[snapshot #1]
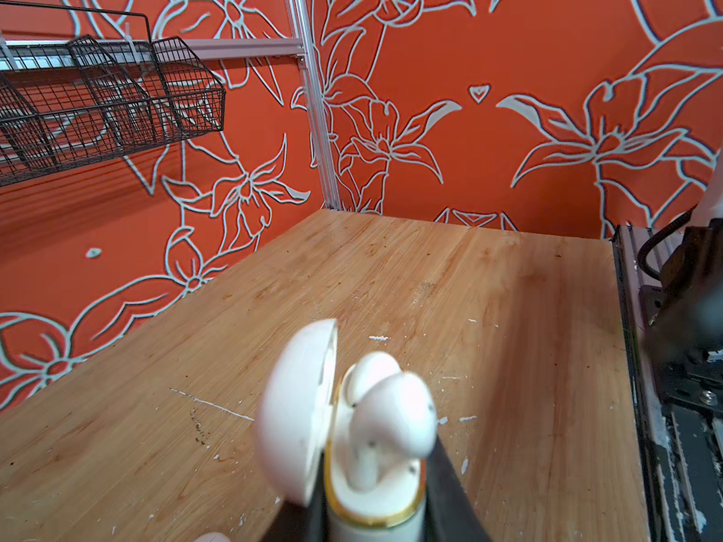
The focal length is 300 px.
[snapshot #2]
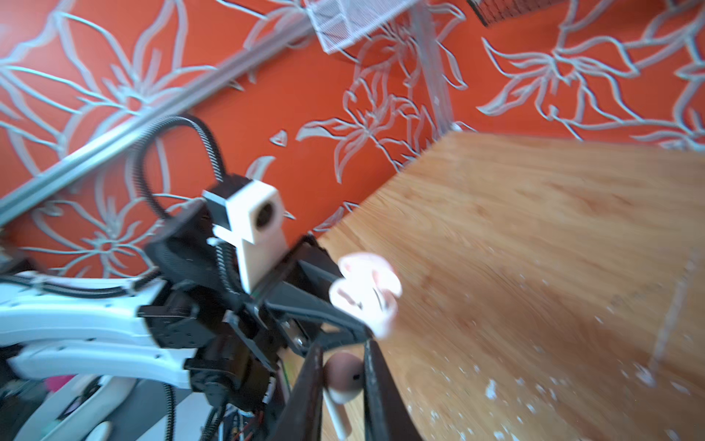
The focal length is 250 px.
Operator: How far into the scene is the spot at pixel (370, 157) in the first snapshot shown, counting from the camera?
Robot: approx. 0.843 meters
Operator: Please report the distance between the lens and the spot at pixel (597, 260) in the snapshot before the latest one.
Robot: approx. 0.505 meters
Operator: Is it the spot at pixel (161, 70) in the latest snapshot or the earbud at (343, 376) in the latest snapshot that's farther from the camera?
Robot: the spot at pixel (161, 70) in the latest snapshot
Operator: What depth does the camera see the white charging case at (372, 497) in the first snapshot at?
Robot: approx. 0.062 meters
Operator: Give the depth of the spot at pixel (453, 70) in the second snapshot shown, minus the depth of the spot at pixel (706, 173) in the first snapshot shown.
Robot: 0.207 meters
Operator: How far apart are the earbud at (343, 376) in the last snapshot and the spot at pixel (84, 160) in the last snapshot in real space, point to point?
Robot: approx. 0.618 meters
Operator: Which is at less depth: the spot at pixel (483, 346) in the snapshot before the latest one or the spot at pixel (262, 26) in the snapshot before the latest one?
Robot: the spot at pixel (483, 346) in the snapshot before the latest one
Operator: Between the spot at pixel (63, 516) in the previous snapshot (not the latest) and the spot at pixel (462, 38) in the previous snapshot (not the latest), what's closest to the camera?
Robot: the spot at pixel (63, 516) in the previous snapshot (not the latest)
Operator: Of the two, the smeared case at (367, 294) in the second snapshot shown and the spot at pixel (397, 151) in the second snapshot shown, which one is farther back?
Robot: the spot at pixel (397, 151) in the second snapshot shown
